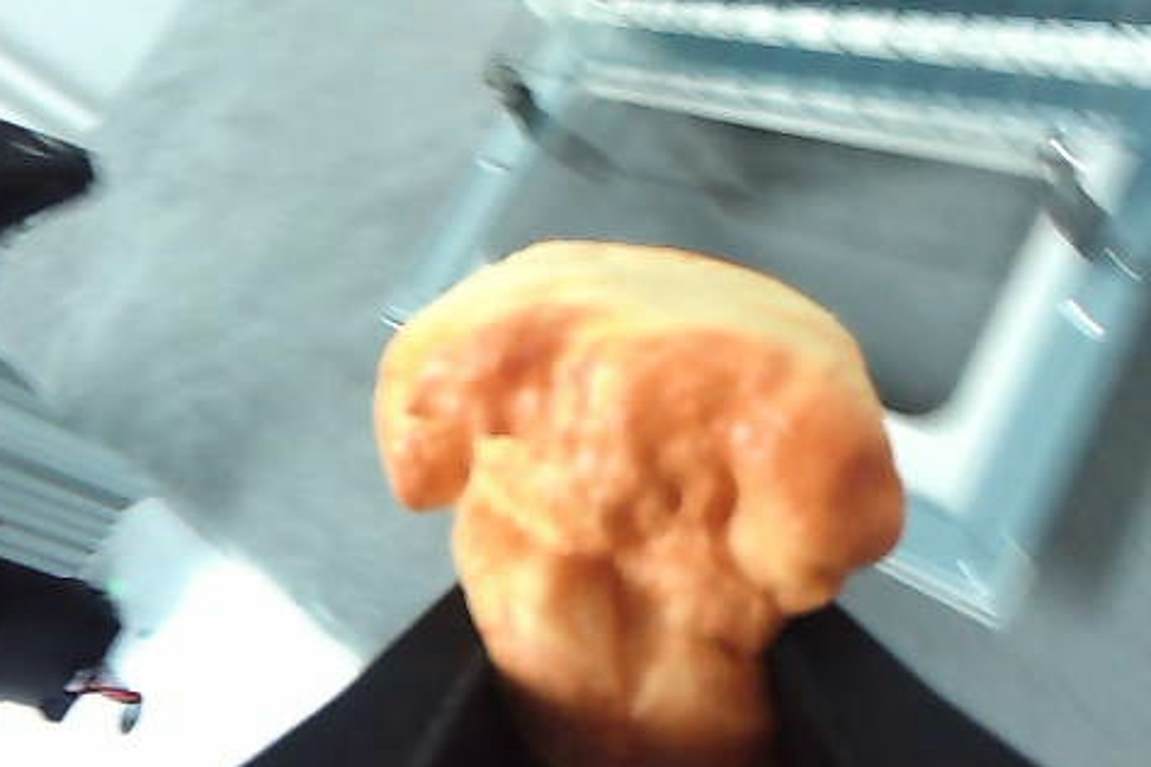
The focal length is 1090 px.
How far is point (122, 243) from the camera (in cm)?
73.6
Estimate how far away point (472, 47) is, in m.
0.618
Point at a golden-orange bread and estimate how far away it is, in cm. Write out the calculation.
Position in the image: (647, 472)
Edge pixels: (474, 618), (874, 393)
Apparent span = √((874 - 474)² + (618 - 393)²) = 459 px
Actual span ≈ 3.7 cm
Depth = focal length × actual span / apparent span = 1090 × 3.7 / 459 = 8.8 cm
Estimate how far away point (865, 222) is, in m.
0.416
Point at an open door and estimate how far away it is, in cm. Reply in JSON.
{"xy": [974, 447], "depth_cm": 31.3}
